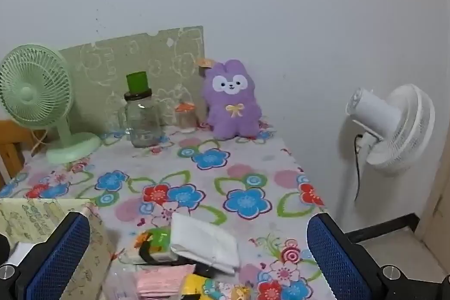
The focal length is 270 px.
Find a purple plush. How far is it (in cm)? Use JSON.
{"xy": [229, 88], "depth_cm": 65.9}
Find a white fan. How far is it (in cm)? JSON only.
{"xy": [398, 125], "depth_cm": 58.4}
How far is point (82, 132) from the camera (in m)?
0.775
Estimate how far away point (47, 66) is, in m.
0.510
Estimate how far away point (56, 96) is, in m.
0.548
